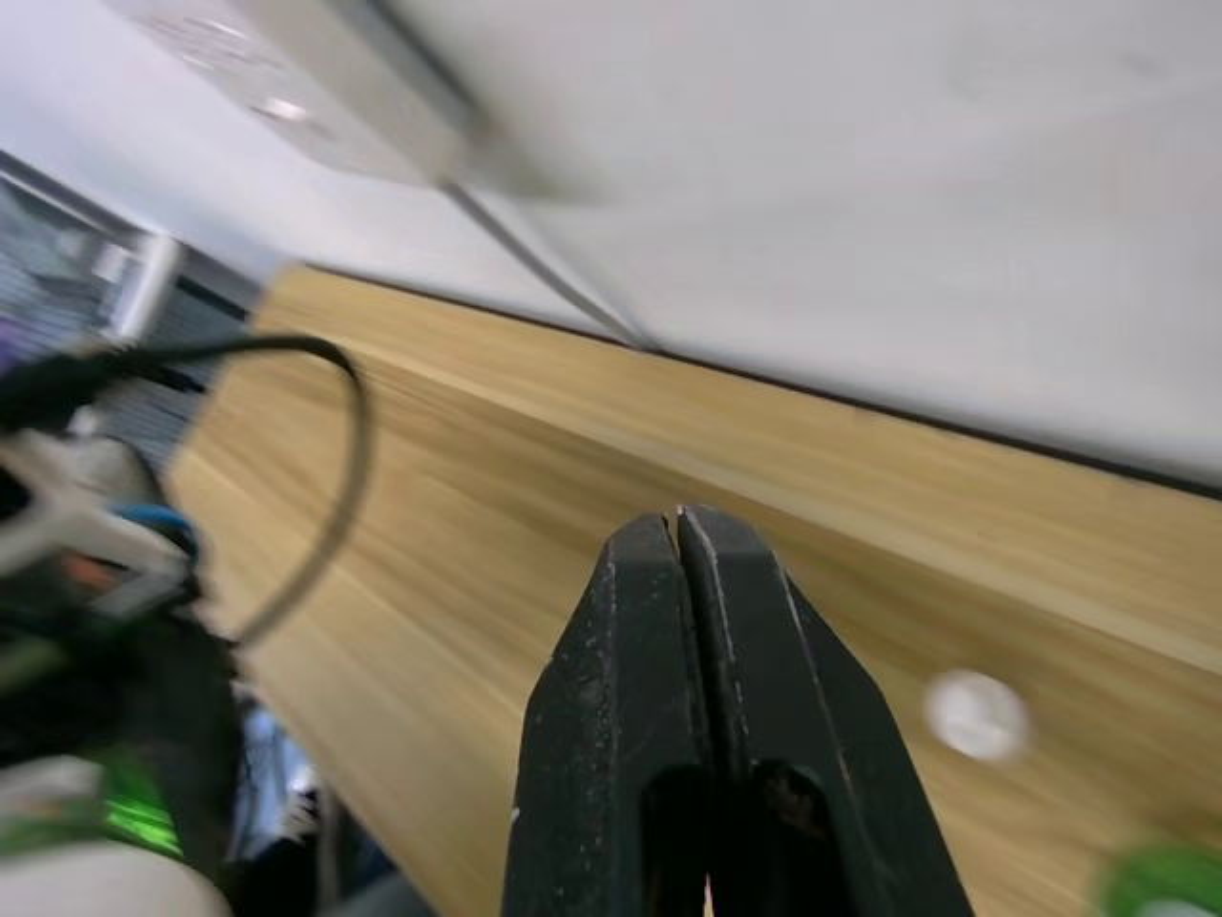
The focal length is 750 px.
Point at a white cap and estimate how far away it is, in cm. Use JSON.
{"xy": [976, 713], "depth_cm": 24.3}
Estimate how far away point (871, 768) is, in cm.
6.0
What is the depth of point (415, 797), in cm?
36.7
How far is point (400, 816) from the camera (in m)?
0.369
